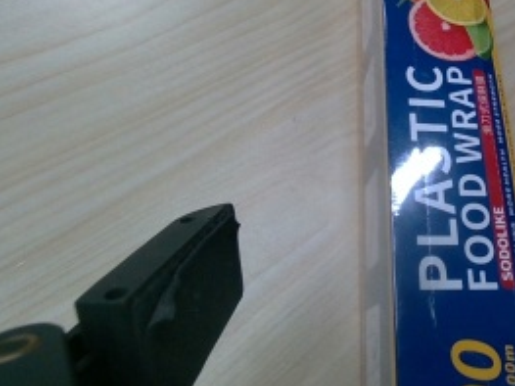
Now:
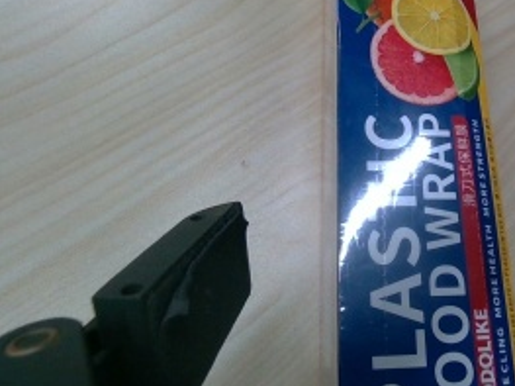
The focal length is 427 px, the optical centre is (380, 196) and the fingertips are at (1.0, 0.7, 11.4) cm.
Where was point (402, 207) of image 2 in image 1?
[436, 132]
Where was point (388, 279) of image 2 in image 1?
[428, 181]
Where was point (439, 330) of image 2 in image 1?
[467, 219]
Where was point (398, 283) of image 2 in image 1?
[435, 185]
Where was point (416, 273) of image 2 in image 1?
[448, 179]
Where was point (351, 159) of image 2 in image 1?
[396, 97]
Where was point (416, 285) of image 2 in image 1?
[448, 187]
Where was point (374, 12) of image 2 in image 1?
out of view
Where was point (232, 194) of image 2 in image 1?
[285, 143]
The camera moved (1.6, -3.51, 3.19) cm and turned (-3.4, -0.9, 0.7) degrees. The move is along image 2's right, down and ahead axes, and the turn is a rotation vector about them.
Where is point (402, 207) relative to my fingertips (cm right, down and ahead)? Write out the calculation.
Same point in image 1: (436, 132)
Lens distortion: small
Corrected for the turn = (436, 132) rotated by (3.4, 0.9, -0.7) degrees = (443, 105)
Shift in y = 105 - 207 = -102 px
Pixels from centre = 105 - 196 = -91 px
Depth = (focal length · move down - pixels from centre · move ahead) / shift = (427 · (-3.51) - (-91) · 3.19) / (-102) = (-1498.77 - (-290.29)) / (-102) = -1208.48 / (-102) = 11.8 cm
Right of the camera = (x - centre x) · depth / focal length = (402 - 380) · 11.8 / 427 = 0.6 cm
Down from the camera = (y - centre y) · depth / focal length = (207 - 196) · 11.8 / 427 = 0.3 cm
Offset = (right, down, depth) - fingertips = (0.6, 0.3, 11.8) - (1.0, 0.7, 11.4) = (-0.4, -0.4, 0.4) cm
Is that point where the fingertips would close? maybe
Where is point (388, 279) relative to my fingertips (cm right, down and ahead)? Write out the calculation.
Same point in image 1: (428, 181)
Lens distortion: small
Corrected for the turn = (428, 181) rotated by (3.4, 0.9, -0.7) degrees = (435, 155)
Shift in y = 155 - 279 = -124 px
Pixels from centre = 155 - 196 = -41 px
Depth = (focal length · move down - pixels from centre · move ahead) / shift = (427 · (-3.51) - (-41) · 3.19) / (-124) = (-1498.77 - (-130.79)) / (-124) = -1367.98 / (-124) = 11.0 cm
Right of the camera = (x - centre x) · depth / focal length = (388 - 380) · 11.0 / 427 = 0.2 cm
Down from the camera = (y - centre y) · depth / focal length = (279 - 196) · 11.0 / 427 = 2.1 cm
Offset = (right, down, depth) - fingertips = (0.2, 2.1, 11.0) - (1.0, 0.7, 11.4) = (-0.8, 1.4, -0.4) cm
Is that point where the fingertips would close? maybe
